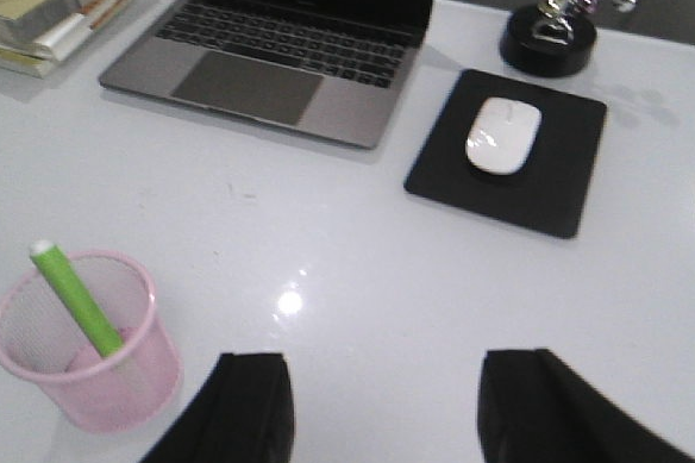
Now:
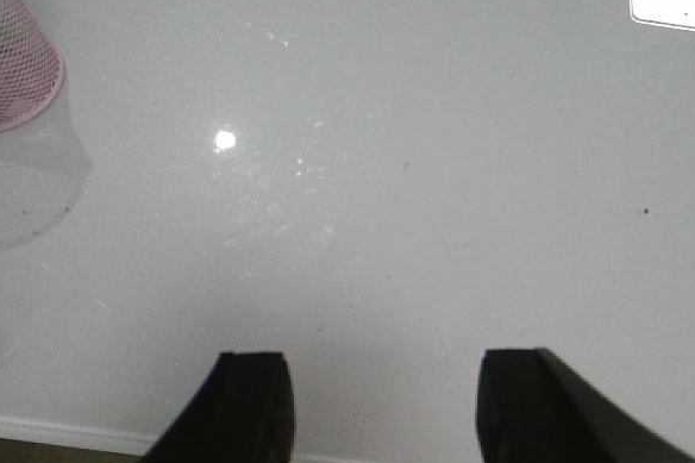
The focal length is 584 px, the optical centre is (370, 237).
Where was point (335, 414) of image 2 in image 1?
out of view
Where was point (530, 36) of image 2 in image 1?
[612, 391]
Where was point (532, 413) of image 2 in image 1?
on the gripper
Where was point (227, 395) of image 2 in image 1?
on the gripper
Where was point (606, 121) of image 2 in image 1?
out of view
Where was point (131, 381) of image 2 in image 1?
out of view
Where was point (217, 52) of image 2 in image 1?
[318, 375]
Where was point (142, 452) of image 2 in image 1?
out of view
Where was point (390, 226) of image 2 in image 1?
out of view
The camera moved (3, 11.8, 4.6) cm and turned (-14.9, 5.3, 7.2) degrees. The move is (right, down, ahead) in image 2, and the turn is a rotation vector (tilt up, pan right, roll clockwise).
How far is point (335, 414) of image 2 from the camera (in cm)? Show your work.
In image 1: out of view, so can't triangulate
Estimated depth ≈ 30.8 cm
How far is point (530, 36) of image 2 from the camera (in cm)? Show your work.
In image 1: (612, 391)
Lens distortion: small
Without the rotation = (612, 391) rotated by (14.9, -5.3, -7.2) degrees = (552, 207)
Parallax in y = 207 - 36 = 171 px
Pixels from centre = 207 - 237 = -30 px
Depth = (focal length · move down - pixels from centre · move ahead) / parallax = (584 · 11.8 - (-30) · 4.6) / 171 = (6891.2 - (-138)) / 171 = 7029.2 / 171 = 41.1 cm
